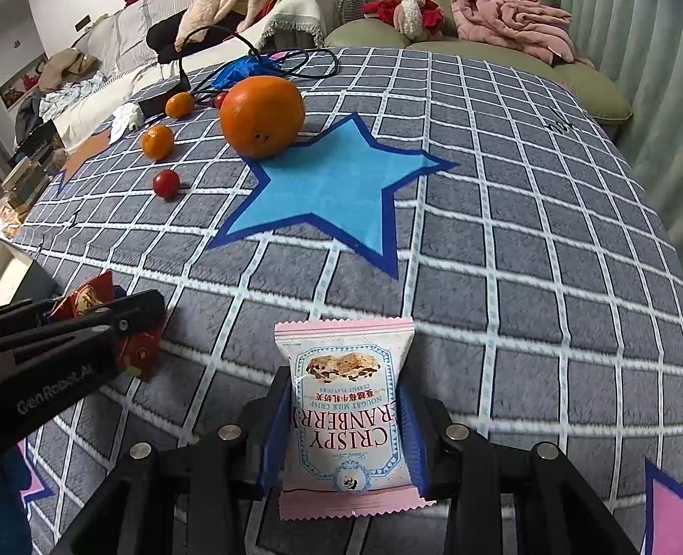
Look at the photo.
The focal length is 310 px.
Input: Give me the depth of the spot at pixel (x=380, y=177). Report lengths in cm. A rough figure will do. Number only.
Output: 19
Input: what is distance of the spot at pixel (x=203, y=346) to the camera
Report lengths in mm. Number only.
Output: 138
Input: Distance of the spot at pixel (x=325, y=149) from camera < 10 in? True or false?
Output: true
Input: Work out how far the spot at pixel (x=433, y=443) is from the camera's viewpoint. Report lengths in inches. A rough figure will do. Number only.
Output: 3
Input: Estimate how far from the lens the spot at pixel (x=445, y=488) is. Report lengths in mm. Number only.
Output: 57
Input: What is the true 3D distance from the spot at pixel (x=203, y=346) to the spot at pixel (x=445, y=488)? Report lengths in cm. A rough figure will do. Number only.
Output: 12
